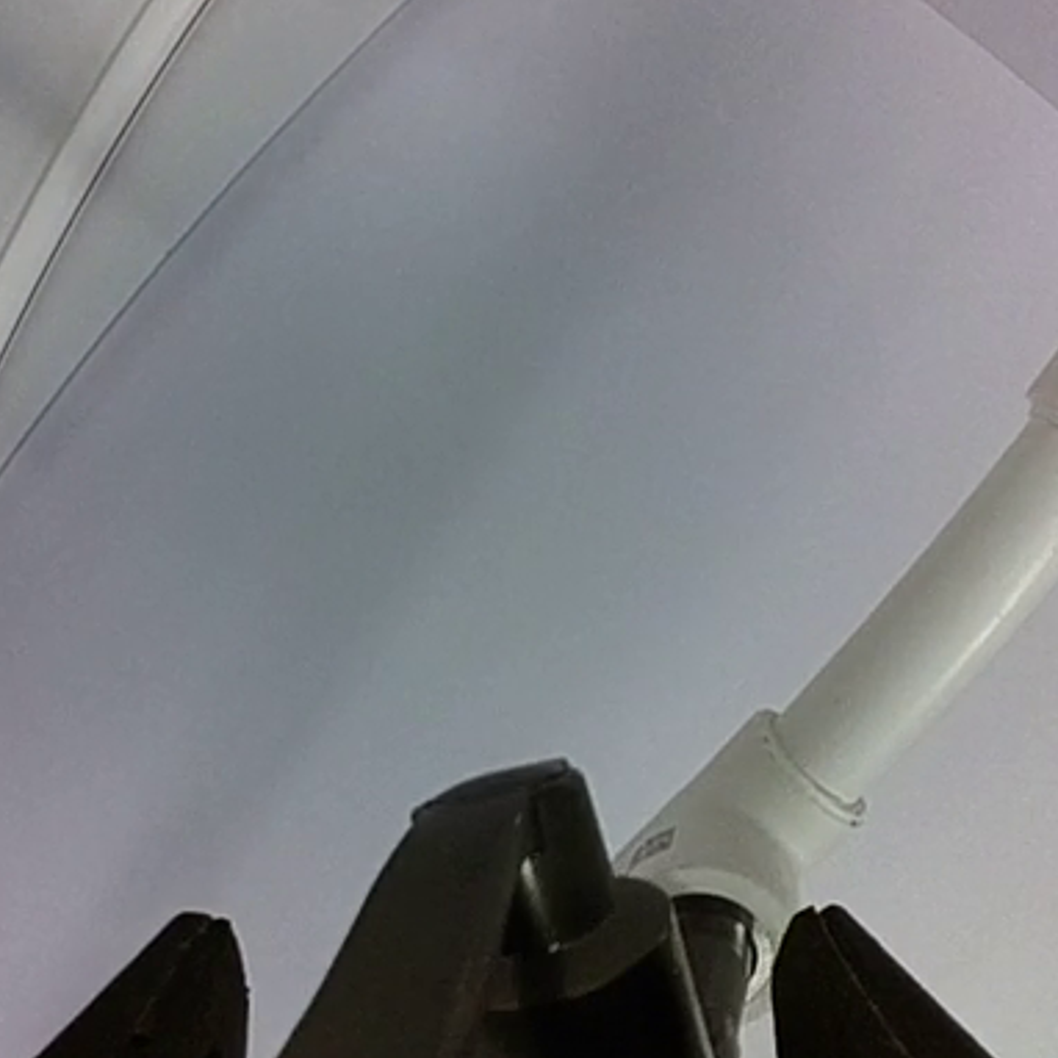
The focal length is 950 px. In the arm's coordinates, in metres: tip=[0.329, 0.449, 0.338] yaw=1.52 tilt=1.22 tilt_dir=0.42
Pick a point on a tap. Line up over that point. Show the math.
Tap: pixel (483, 901)
Going straight down, the gripper lands at: (511, 966)
Error right in the image ≈ 0.010 m (measured parallel to the ground, though from here the point appears left of the landing spot)
Error up in the image ≈ 0.021 m
Image right, in the arm's axes = (cos(yaw), sin(yaw)) = (cos(1.52), sin(1.52)) = (0.051, 0.999)
Image up, in the arm's axes = (-sin(yaw), cos(yaw)) = (-0.999, 0.051)
Move = error right · image right + error up · image up = 0.010 · (0.051, 0.999) + 0.021 · (-0.999, 0.051) = (-0.020, 0.011) m
New position = tip + move = (0.329, 0.449) + (-0.020, 0.011) = (0.309, 0.460) m
Distance to move = √((-0.020)² + 0.011²) = 0.023 m
Lined up before moving (within 0.02 m)? 0.023 ≥ 0.02, so no
